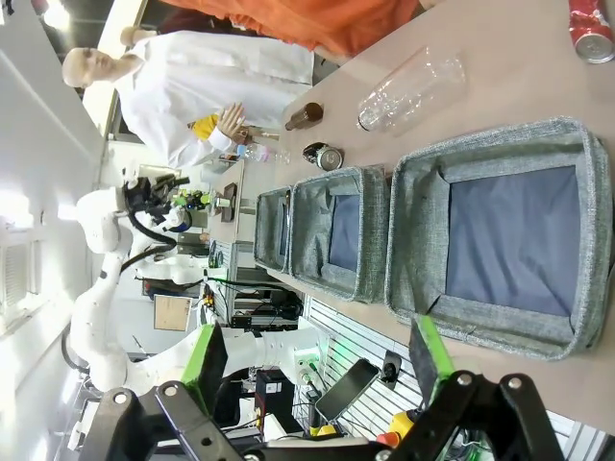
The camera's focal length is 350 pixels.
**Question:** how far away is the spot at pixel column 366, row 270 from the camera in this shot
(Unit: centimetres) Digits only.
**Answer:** 53.2

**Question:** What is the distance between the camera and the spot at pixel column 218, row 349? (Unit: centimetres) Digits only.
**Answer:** 13.2

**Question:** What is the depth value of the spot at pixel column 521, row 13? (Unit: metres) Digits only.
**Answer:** 0.340

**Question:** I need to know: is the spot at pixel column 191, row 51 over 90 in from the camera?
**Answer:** No.

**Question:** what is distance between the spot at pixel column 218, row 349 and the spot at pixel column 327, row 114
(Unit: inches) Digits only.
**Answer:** 33.2

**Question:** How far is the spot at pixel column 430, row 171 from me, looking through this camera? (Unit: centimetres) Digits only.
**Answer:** 47.3

